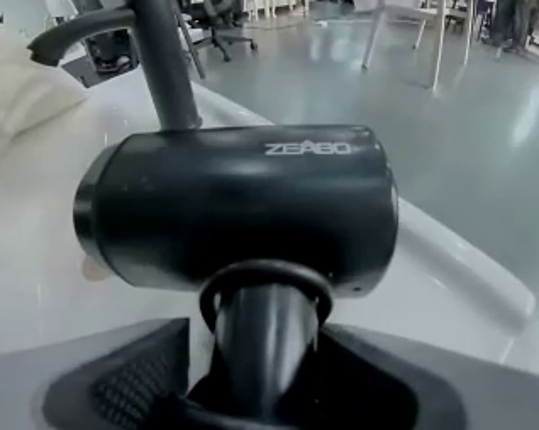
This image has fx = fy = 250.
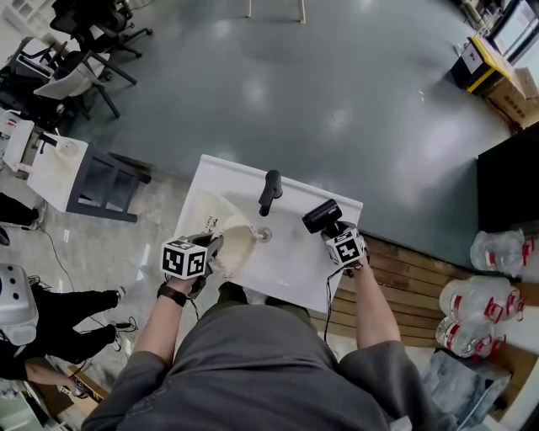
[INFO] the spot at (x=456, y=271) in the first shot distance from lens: 12.4cm
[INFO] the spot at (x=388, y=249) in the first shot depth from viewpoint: 9.3cm
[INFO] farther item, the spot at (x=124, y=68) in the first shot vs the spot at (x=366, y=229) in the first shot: the spot at (x=124, y=68) in the first shot
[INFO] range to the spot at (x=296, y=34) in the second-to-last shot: 237.4cm
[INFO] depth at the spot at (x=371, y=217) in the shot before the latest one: 8.9cm
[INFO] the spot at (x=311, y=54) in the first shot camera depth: 184.1cm
